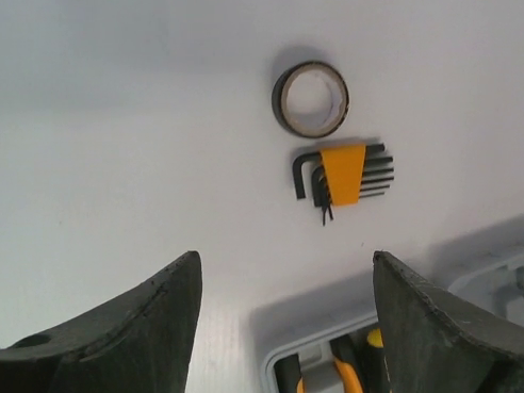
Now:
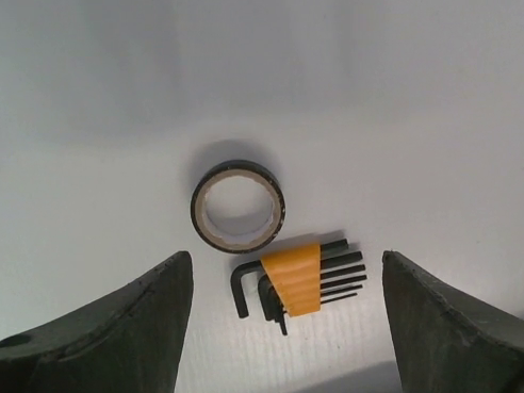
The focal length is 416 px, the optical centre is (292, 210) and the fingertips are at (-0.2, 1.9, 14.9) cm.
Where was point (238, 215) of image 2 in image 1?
[313, 104]
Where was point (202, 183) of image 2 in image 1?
[288, 75]
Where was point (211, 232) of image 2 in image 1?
[290, 116]
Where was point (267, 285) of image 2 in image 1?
[320, 176]
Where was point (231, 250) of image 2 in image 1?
[303, 135]
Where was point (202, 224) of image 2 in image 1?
[285, 108]
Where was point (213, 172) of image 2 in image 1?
[297, 66]
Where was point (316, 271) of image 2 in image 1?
[360, 168]
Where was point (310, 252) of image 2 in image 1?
[357, 151]
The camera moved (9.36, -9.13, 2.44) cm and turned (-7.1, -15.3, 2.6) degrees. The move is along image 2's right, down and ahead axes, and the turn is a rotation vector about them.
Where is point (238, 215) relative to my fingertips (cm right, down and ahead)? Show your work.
Match in image 1: (313, 104)
Lens distortion: small
Corrected for the turn = (313, 104) rotated by (7.1, 15.3, -2.6) degrees = (426, 36)
Shift in x = 426 - 238 = 188 px
Pixels from centre = 426 - 292 = 134 px
Depth = (focal length * move right - pixels from centre * move ahead) / shift = (416 * 9.36 - 134 * 2.44) / 188 = (3893.76 - 326.96) / 188 = 3566.8 / 188 = 19.0 cm
Right of the camera = (x - centre x) * depth / focal length = (238 - 292) * 19.0 / 416 = -2.5 cm
Down from the camera = (y - centre y) * depth / focal length = (215 - 210) * 19.0 / 416 = 0.2 cm
Offset = (right, down, depth) - fingertips = (-2.5, 0.2, 19.0) - (-0.2, 1.9, 14.9) = (-2.3, -1.7, 4.1) cm
Would closing now pinch that exact spot? no
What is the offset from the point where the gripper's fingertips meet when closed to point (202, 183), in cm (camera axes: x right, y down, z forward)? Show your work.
Match in image 1: (288, 75)
Lens distortion: small
Corrected for the turn = (288, 75) rotated by (7.1, 15.3, -2.6) degrees = (396, 7)
Shift in x = 396 - 202 = 194 px
Pixels from centre = 396 - 292 = 104 px
Depth = (focal length * move right - pixels from centre * move ahead) / shift = (416 * 9.36 - 104 * 2.44) / 194 = (3893.76 - 253.76) / 194 = 3640 / 194 = 18.8 cm
Right of the camera = (x - centre x) * depth / focal length = (202 - 292) * 18.8 / 416 = -4.1 cm
Down from the camera = (y - centre y) * depth / focal length = (183 - 210) * 18.8 / 416 = -1.2 cm
Offset = (right, down, depth) - fingertips = (-4.1, -1.2, 18.8) - (-0.2, 1.9, 14.9) = (-3.9, -3.1, 3.9) cm
Would closing now pinch that exact spot? no
